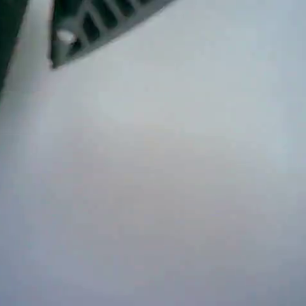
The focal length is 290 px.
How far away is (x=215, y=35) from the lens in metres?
0.14

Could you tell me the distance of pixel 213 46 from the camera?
13.7 centimetres

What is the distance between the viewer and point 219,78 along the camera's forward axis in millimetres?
143

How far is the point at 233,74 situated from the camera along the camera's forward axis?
142 millimetres
